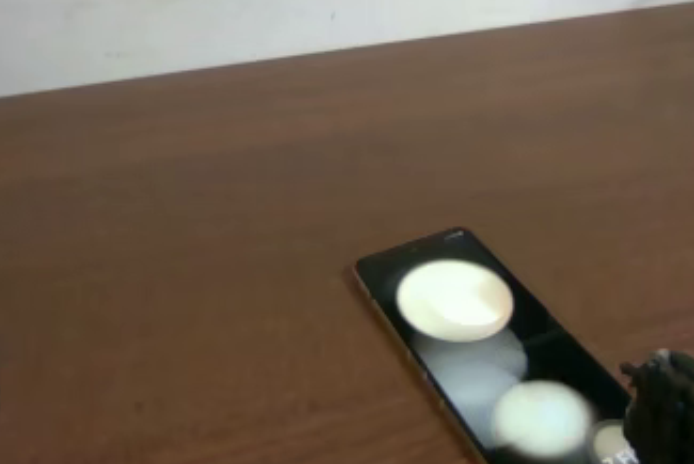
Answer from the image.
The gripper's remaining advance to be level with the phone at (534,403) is 13.8 cm.
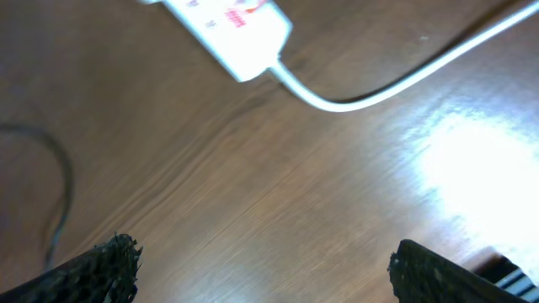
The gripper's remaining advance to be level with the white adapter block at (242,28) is 18.9 cm.
